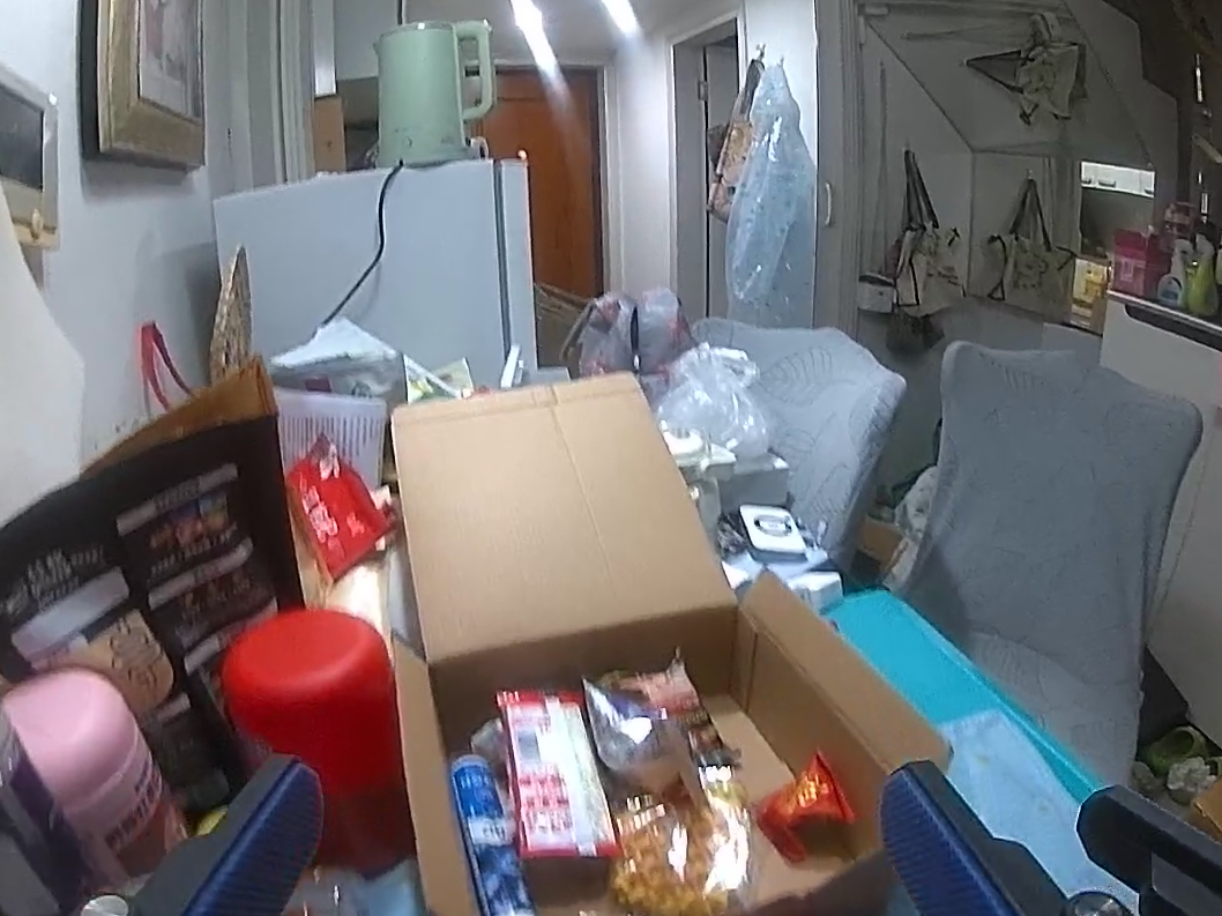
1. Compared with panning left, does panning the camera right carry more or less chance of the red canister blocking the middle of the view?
Less
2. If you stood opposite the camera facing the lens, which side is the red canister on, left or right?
Right
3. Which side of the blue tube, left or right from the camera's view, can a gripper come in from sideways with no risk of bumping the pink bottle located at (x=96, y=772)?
Right
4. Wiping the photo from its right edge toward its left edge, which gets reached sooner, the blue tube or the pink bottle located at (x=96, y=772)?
The blue tube
